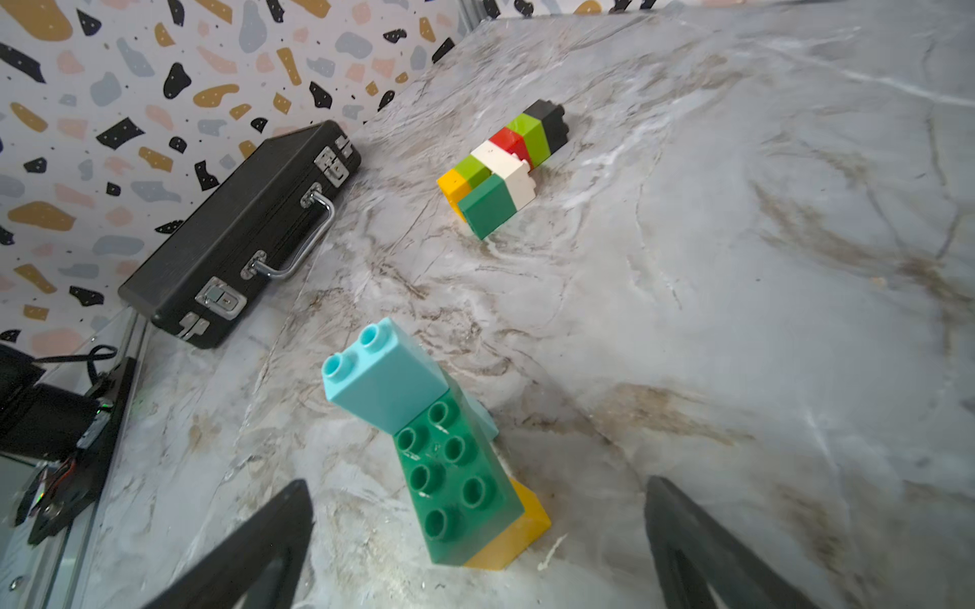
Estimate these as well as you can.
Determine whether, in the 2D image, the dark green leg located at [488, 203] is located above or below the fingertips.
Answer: The dark green leg located at [488, 203] appears above the fingertips in the 2D image.
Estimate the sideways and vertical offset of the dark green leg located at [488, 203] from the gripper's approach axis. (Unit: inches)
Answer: The alignment correction needed for the dark green leg located at [488, 203] in the gripper's frame is 0.2 in to the right and 1.3 in up.
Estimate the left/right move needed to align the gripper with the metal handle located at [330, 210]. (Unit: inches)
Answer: Probably 7.3 in to the left.
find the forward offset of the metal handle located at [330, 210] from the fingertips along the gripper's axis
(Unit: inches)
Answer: The metal handle located at [330, 210] is 14.1 in ahead.
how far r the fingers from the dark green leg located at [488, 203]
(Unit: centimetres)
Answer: About 21.2 cm from the dark green leg located at [488, 203].
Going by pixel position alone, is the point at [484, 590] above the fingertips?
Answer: No.
